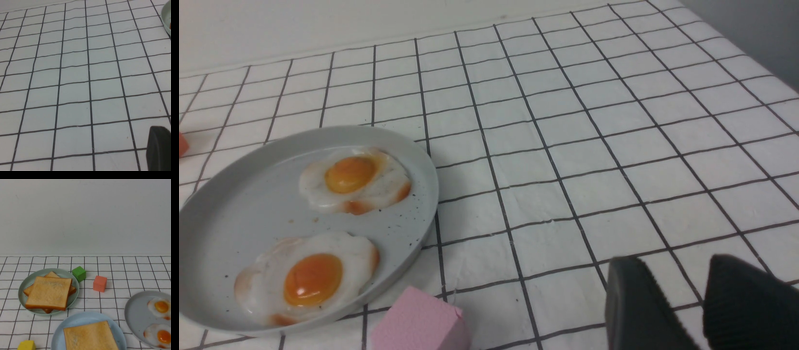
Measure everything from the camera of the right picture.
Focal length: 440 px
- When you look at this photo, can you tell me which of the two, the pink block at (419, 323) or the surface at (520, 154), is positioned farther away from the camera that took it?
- the surface at (520, 154)
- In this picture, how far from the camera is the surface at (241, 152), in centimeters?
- 39.3 centimeters
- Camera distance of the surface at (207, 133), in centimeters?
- 42.1 centimeters
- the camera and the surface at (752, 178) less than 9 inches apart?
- no
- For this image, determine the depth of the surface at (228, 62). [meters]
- 0.519 meters
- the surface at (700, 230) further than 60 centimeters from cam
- no
